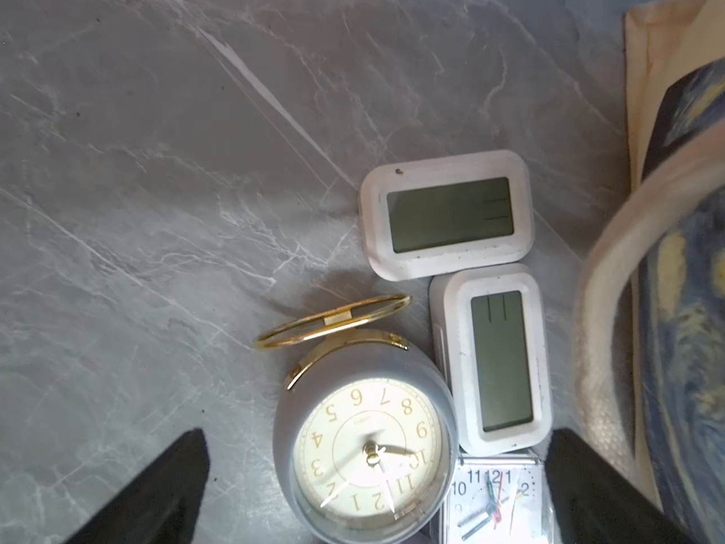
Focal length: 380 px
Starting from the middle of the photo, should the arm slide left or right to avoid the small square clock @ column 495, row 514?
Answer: Left
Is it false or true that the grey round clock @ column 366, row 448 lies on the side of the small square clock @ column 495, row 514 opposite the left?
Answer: False
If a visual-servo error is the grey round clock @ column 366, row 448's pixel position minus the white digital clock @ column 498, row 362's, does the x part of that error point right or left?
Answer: Left
